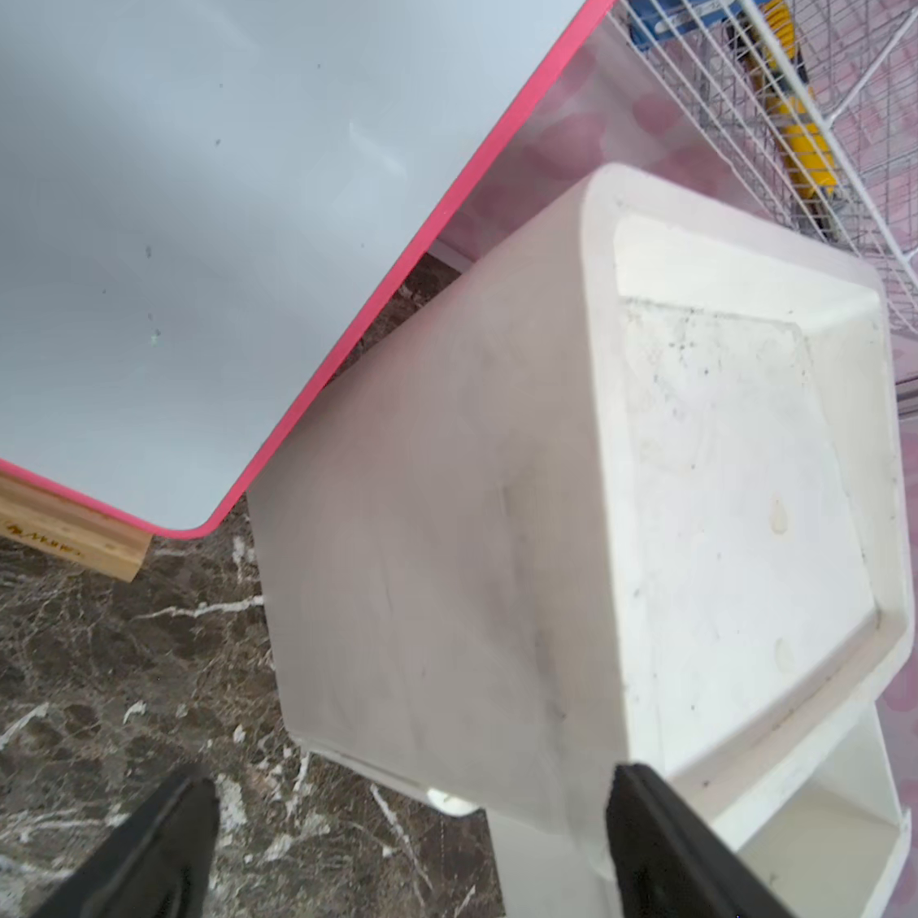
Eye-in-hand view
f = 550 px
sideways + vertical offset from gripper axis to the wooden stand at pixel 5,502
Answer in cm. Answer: The gripper should go 17.8 centimetres left and 2.7 centimetres down.
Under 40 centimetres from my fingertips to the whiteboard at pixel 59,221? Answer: Yep.
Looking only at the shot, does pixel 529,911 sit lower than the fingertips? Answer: Yep.
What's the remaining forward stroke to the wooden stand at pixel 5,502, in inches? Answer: About 5.8 inches, forward only.
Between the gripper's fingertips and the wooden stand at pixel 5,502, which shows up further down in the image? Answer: The gripper's fingertips are further down in the image.
